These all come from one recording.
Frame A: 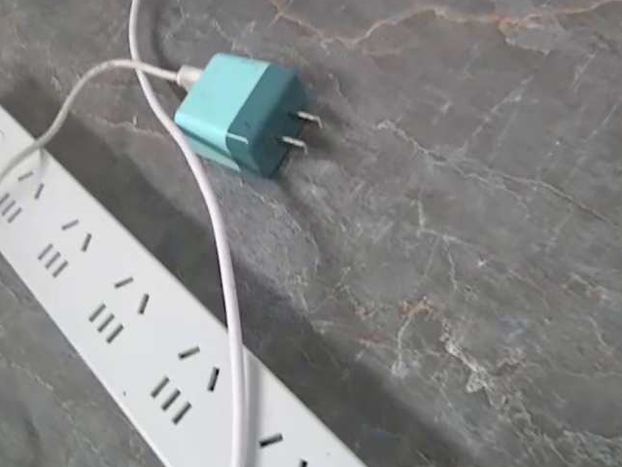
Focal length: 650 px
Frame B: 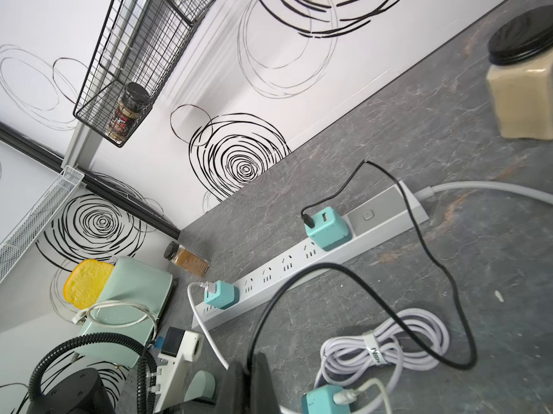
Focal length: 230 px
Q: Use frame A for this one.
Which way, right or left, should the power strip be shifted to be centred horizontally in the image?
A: right
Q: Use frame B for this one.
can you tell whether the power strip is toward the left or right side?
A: right
